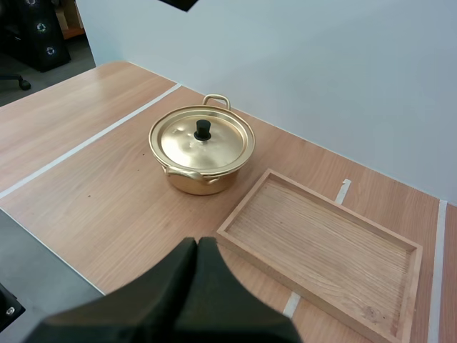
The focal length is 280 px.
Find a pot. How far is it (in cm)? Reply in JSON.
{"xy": [202, 146], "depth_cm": 42.7}
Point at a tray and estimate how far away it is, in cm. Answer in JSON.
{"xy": [400, 250], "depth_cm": 41.0}
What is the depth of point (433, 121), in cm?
43.3
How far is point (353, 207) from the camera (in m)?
0.470
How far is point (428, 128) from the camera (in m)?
0.443
